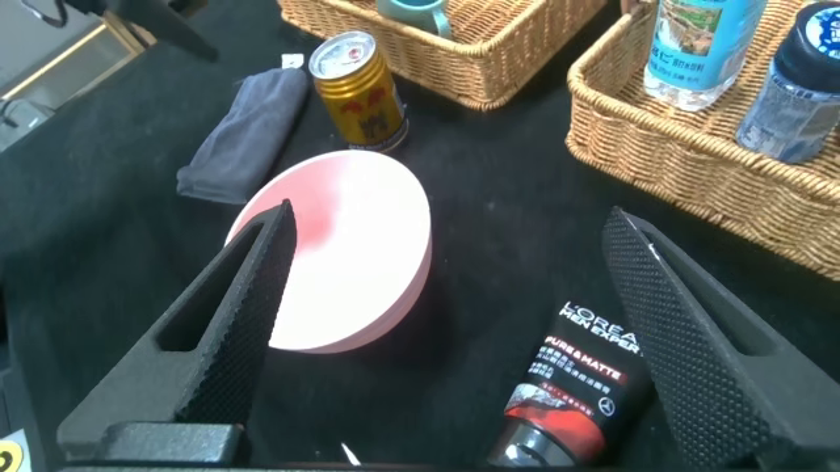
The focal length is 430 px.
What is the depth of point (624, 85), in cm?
36.4
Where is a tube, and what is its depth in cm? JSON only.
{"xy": [582, 391], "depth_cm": 23.2}
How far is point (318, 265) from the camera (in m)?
0.342
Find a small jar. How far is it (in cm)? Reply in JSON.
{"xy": [792, 118], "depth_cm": 26.0}
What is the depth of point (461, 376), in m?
0.283
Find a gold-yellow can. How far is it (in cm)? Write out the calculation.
Location: (348, 67)
Edge pixels: (332, 38), (388, 150)
Span in the image = √((388 - 332)² + (150 - 38)²) = 125 px
True span ≈ 10.8 cm
Distance = focal length · true span / span in the image = 430 · 10.8 / 125 = 37.2 cm
